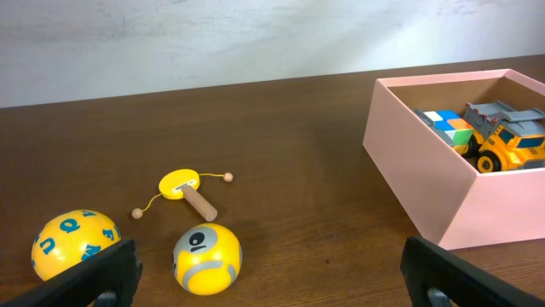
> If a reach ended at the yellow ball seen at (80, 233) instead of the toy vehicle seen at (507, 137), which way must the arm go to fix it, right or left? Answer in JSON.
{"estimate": "right"}
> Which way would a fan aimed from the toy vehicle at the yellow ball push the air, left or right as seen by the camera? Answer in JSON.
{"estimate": "left"}
